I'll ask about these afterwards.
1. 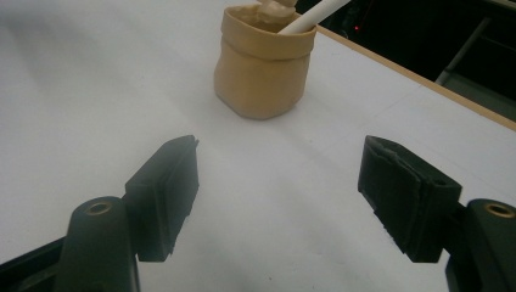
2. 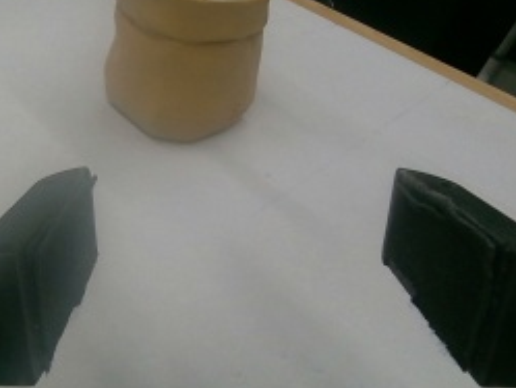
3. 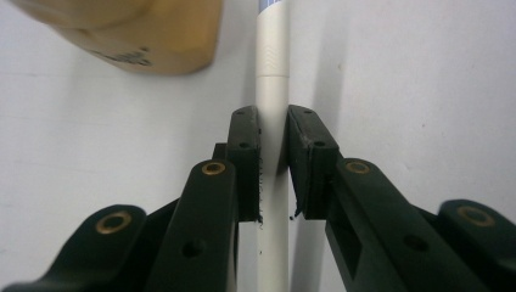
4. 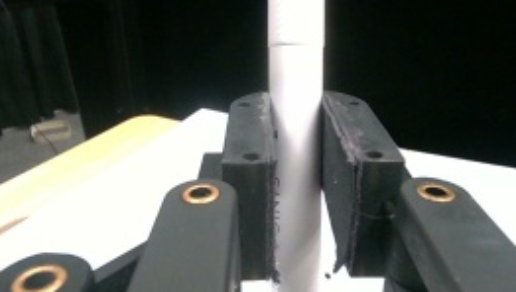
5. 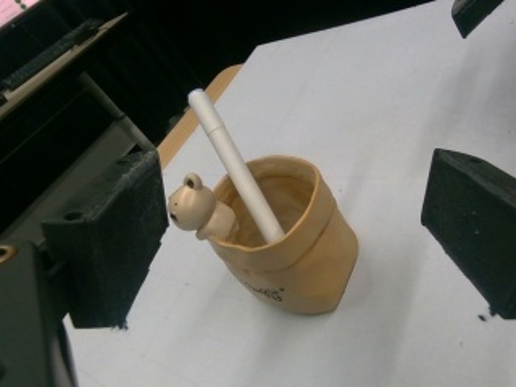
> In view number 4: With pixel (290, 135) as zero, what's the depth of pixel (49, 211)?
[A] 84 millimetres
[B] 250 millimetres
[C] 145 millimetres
B
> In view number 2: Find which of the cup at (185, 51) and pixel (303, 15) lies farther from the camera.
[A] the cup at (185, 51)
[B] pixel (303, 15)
B
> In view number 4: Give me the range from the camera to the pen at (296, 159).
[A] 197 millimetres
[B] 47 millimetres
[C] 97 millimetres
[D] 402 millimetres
C
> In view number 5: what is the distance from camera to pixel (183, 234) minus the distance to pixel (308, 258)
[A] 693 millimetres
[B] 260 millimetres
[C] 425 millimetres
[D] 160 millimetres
D
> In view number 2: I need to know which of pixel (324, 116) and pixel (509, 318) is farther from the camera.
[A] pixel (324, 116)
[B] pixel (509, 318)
A
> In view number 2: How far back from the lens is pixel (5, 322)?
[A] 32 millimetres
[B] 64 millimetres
B
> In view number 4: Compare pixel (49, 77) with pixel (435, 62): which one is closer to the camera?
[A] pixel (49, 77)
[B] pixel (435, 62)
B
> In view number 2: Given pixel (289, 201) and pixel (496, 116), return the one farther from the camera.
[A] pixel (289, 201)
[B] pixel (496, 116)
B
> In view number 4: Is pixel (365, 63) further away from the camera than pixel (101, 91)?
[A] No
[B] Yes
A
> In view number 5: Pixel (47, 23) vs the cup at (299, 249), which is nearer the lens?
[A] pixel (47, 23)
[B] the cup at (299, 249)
B
